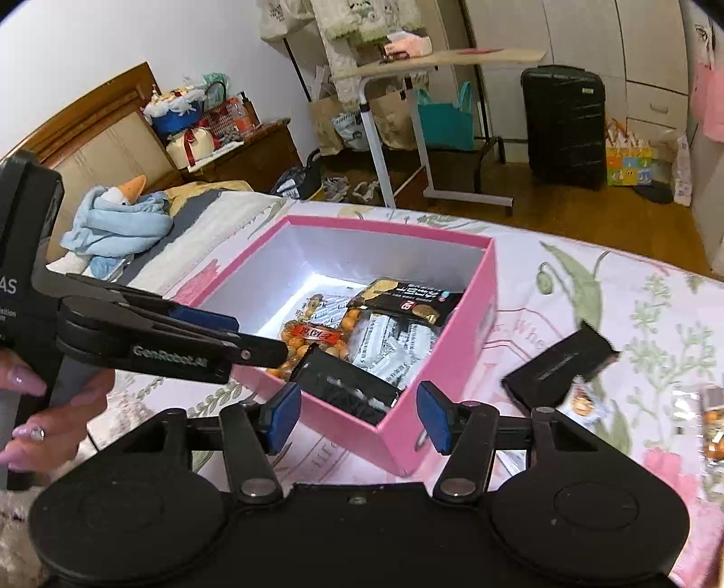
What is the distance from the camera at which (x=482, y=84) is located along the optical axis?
48.30 inches

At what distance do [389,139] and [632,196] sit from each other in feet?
3.916

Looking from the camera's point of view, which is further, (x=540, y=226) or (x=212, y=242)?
(x=540, y=226)

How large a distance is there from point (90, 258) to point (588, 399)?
1.178m

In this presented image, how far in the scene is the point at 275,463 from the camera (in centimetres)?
31.0

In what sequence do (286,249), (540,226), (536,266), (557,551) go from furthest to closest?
(540,226) > (286,249) > (536,266) > (557,551)

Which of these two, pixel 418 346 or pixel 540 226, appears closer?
pixel 418 346

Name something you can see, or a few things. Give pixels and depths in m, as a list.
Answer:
- black suitcase (564, 126): 1.032 m
- wooden headboard (104, 140): 0.892 m

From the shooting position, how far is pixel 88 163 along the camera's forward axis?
2.854 feet

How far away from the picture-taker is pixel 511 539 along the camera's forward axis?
0.040 meters

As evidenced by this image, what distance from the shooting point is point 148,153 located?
1025 mm

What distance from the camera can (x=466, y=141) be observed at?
1.341m

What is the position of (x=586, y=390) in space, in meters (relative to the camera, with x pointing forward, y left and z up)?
(0.247, -0.208, -0.069)

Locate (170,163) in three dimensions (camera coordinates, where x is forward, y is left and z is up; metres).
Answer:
(1.110, 0.746, 0.605)

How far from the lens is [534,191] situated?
125.9 centimetres

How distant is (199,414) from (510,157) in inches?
68.02

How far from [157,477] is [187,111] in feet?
4.640

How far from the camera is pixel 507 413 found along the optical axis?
0.277m
